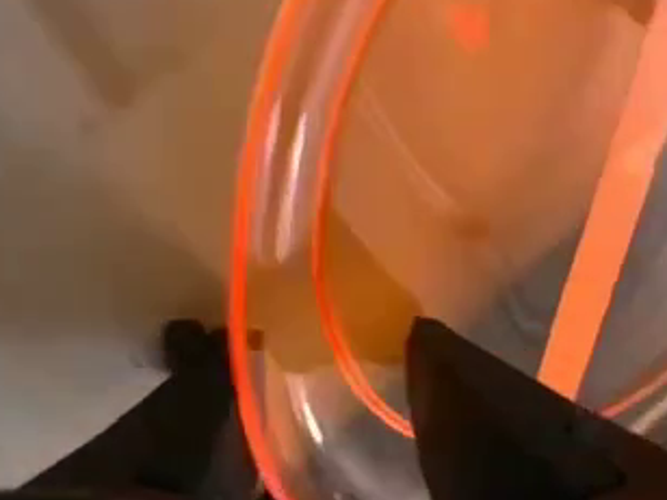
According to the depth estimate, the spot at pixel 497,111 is 12 cm from the camera.
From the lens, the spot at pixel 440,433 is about 10 cm away.
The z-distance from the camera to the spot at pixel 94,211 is 8 cm.
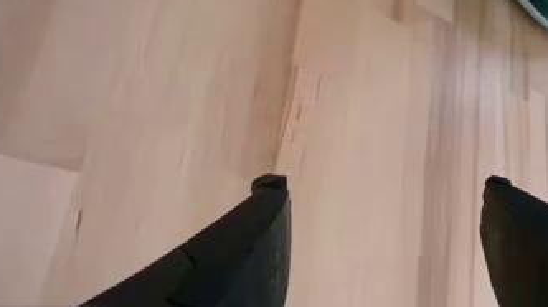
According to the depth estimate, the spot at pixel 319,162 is 30 cm from the camera.
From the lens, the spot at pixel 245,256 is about 7 cm away.
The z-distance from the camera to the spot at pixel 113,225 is 24 cm.
